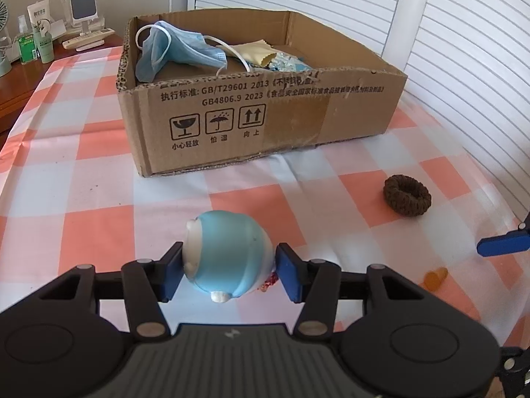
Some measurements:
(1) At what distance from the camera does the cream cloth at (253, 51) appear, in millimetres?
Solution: 309mm
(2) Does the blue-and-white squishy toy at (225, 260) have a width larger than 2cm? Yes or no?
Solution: Yes
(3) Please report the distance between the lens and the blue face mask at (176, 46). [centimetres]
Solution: 28.0cm
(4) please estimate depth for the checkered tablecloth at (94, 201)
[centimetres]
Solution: 18.9cm
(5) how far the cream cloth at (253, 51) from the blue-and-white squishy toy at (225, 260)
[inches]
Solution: 10.7in
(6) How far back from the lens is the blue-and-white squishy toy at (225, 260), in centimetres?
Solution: 12.2cm
